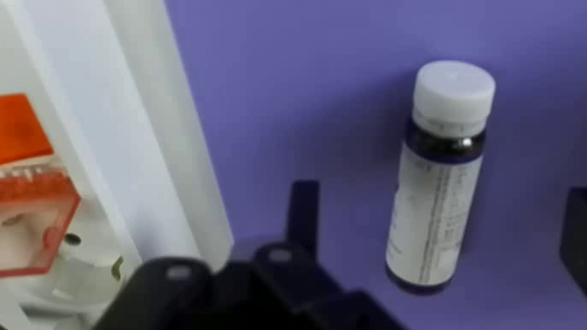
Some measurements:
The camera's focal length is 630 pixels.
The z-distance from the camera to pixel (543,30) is 17.5 centimeters.
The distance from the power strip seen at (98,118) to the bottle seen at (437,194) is 10.1 centimeters.
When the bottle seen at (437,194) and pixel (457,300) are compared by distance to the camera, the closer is the bottle seen at (437,194).
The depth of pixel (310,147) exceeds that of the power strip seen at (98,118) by 3.1 centimeters.
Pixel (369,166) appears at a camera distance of 21.0 centimeters.
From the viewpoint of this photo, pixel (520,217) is 21.6 centimeters away.
